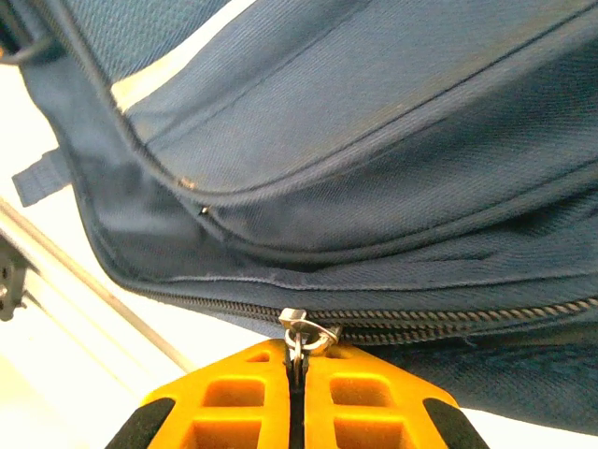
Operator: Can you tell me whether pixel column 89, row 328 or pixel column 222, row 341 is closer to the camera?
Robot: pixel column 222, row 341
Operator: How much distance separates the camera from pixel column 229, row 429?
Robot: 2.3 inches
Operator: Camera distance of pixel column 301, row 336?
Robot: 3.4 inches
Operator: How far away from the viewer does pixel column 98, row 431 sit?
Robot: 11.9 inches
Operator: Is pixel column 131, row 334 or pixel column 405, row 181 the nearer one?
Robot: pixel column 405, row 181
